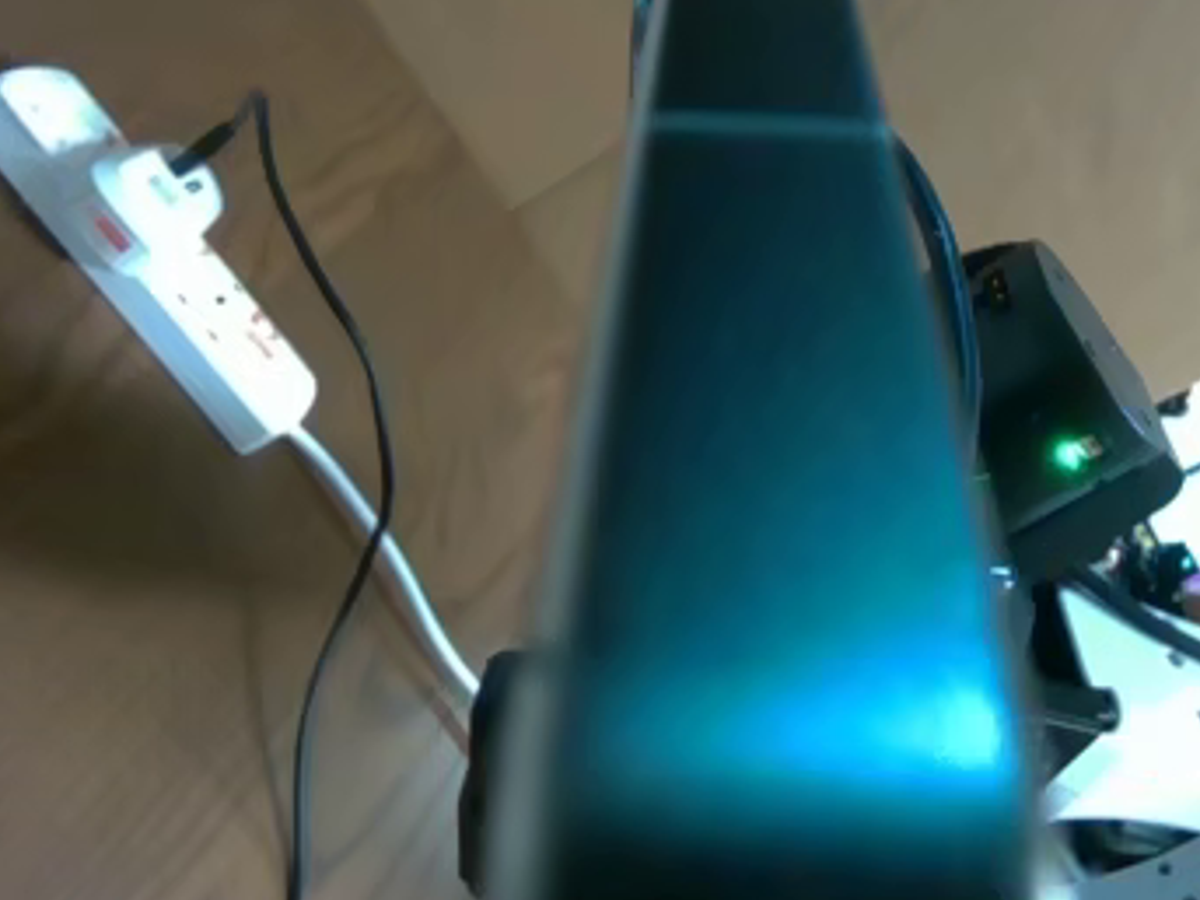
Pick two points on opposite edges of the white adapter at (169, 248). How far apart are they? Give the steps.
Physical size: about 20.2 cm
Endpoints: (18, 70), (306, 409)
Size in the image = sqrt((306 - 18)^2 + (409 - 70)^2) = 445 px
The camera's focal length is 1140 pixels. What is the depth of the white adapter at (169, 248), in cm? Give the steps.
Depth = focal length * physical size / size in the image = 1140 * 20.2 / 445 = 51.7 cm
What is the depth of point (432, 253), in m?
0.819
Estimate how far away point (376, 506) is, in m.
0.639
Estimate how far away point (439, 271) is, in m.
0.819
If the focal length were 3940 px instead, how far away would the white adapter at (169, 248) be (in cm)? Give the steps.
Depth = focal length * physical size / size in the image = 3940 * 20.2 / 445 = 178.8 cm
